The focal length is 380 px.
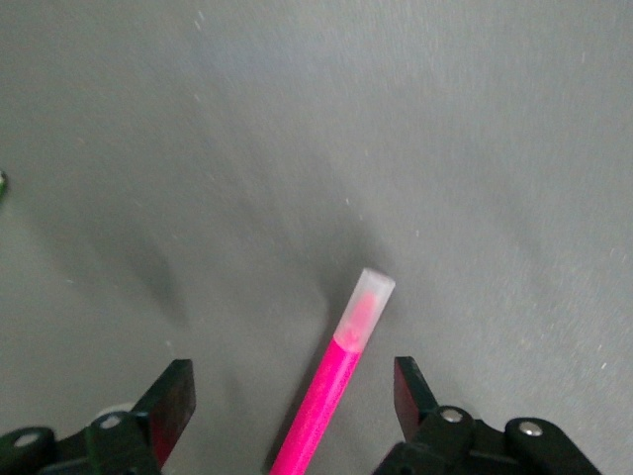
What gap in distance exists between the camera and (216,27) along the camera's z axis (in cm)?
16.5

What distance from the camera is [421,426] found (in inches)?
4.12

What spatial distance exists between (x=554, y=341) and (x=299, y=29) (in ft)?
0.585

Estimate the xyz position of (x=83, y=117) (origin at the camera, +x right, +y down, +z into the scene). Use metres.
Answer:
(-0.112, -0.059, 0.180)

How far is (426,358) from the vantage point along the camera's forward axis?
0.597 ft

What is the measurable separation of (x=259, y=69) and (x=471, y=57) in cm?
8.9

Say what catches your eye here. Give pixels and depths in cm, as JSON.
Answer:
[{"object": "magenta-pink marker", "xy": [340, 382], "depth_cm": 18.1}]

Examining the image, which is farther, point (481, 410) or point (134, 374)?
point (134, 374)

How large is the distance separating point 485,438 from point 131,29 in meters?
0.208

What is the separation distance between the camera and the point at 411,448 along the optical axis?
0.286ft

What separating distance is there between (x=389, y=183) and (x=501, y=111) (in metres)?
0.054

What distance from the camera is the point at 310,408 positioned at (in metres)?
0.186

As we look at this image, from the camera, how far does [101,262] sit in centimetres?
19.3

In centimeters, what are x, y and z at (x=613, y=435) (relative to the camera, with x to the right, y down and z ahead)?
(13.7, 9.0, 17.8)

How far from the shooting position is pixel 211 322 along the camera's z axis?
0.630 feet

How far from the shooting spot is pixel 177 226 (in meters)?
0.185

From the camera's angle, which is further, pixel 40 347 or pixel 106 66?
pixel 40 347
